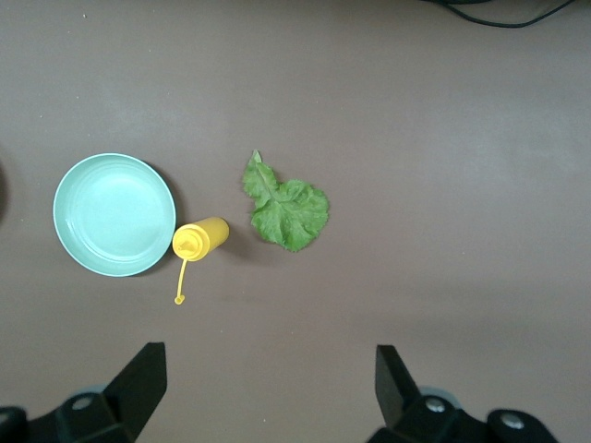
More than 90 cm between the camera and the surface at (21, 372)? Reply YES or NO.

NO

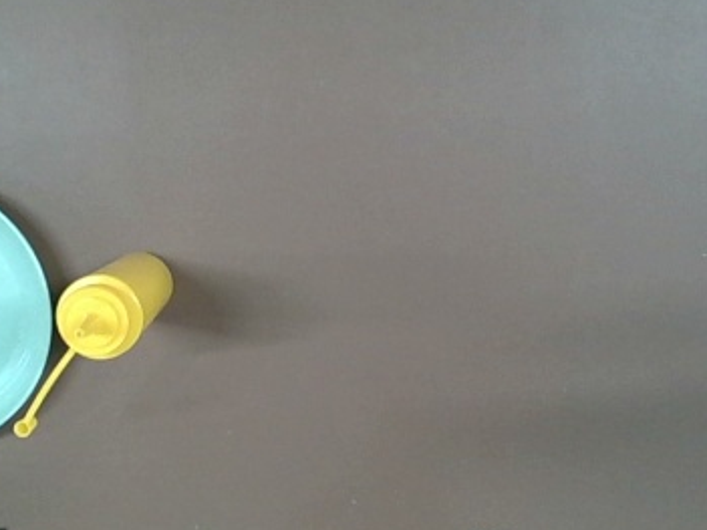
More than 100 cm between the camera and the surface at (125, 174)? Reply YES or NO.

NO

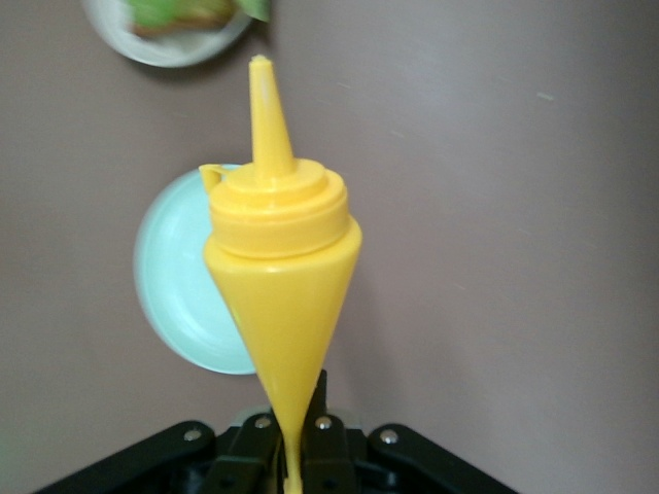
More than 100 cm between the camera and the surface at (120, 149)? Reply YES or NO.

NO

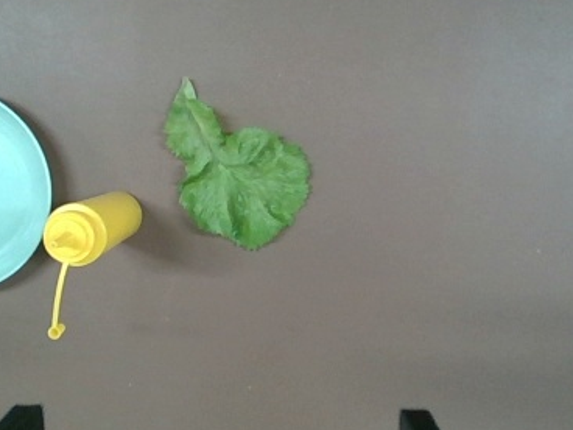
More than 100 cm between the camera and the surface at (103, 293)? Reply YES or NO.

NO

